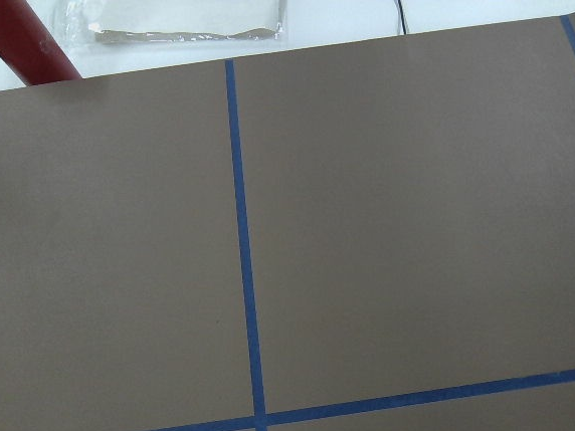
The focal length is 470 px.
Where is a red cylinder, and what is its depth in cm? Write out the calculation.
Location: (20, 39)
Opposite edges: (5, 61), (48, 30)
Apparent size = sqrt((48 - 5)**2 + (61 - 30)**2) = 53 px
Actual size ~ 6.1 cm
Distance = focal length * actual size / apparent size = 470 * 6.1 / 53 = 54.1 cm
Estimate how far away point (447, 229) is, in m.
0.469
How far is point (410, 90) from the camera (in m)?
0.526
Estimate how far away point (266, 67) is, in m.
0.544
